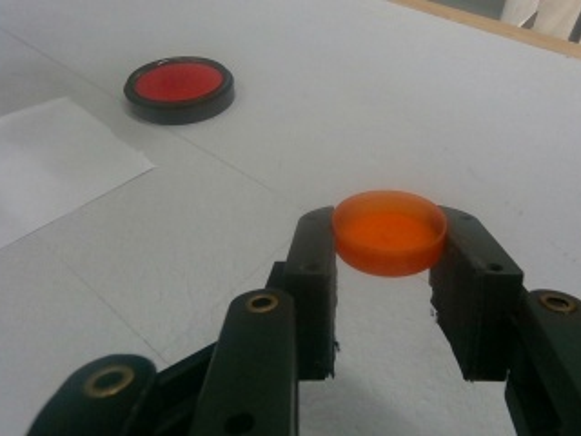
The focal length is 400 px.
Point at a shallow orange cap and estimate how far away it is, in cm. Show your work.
Location: (389, 224)
Endpoints: (334, 233), (445, 233)
Size in the image = 445 − 334 = 111 px
True size ≈ 2.6 cm
Depth = focal length × true size ÷ size in the image = 400 × 2.6 ÷ 111 = 9.4 cm
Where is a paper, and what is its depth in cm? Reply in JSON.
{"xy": [49, 158], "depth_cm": 21.8}
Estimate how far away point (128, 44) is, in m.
0.320
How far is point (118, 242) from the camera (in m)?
0.181
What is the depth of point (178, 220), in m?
0.192
